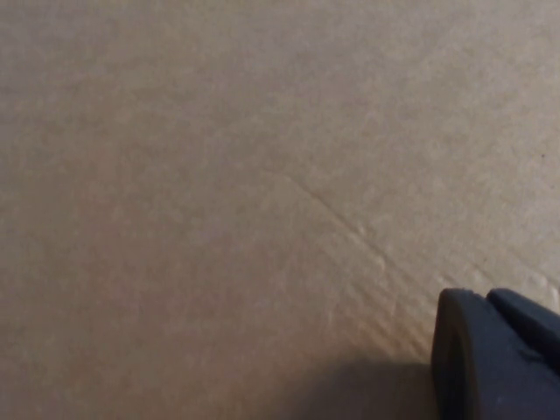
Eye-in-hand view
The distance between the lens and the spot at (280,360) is 112 mm.
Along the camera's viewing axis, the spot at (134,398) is 108 mm out.
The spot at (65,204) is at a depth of 128 mm.
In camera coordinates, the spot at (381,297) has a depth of 119 mm.
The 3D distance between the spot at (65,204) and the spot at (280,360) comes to 63 mm.
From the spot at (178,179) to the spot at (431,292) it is 66 mm.
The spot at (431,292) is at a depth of 120 mm.
